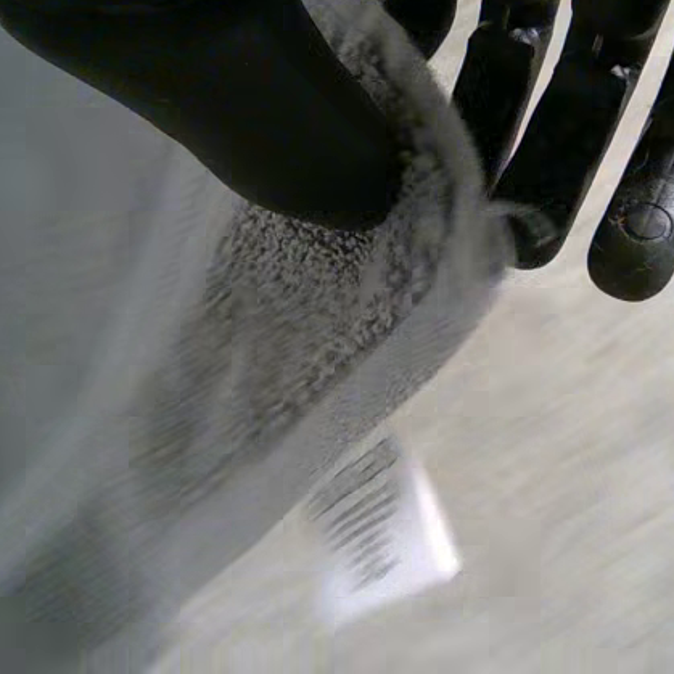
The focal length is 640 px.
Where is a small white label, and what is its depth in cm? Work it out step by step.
Location: (390, 549)
Opposite edges: (324, 546), (436, 500)
Size in the image = √((436 - 324)² + (546 - 500)²) = 121 px
True size ≈ 10.1 cm
Depth = focal length · true size / size in the image = 640 · 10.1 / 121 = 53.4 cm
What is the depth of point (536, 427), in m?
0.58
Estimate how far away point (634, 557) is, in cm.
56.0
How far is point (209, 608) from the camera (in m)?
0.51
